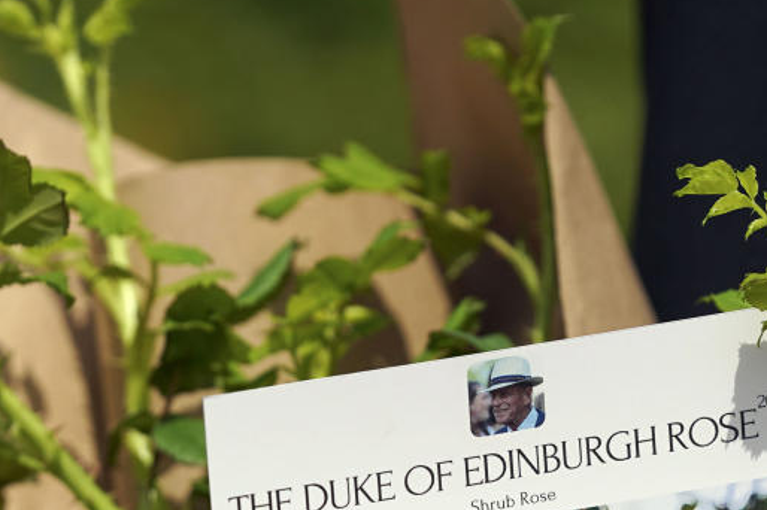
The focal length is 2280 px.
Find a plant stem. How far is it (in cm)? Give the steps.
Pixel: (545, 240)
Edge pixels: (540, 123), (546, 339)
Apparent size = sqrt((546 - 540)^2 + (339 - 123)^2) = 216 px
Actual size ≈ 5.7 cm
Depth = focal length * actual size / apparent size = 2280 * 5.7 / 216 = 60.2 cm
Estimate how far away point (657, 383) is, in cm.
49.5
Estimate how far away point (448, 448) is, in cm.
49.4
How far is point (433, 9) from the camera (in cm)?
64.2
